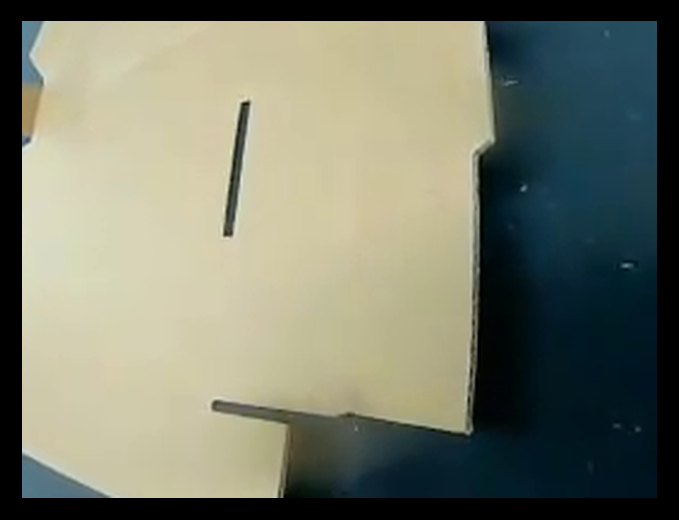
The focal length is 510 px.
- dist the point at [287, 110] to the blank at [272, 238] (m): 0.04
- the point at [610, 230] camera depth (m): 0.08
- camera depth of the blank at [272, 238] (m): 0.13
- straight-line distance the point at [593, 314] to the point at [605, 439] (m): 0.02
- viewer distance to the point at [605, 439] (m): 0.07
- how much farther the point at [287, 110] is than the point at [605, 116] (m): 0.05
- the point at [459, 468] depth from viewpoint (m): 0.09
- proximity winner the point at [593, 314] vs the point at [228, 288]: point at [593, 314]
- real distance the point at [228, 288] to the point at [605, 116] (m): 0.10
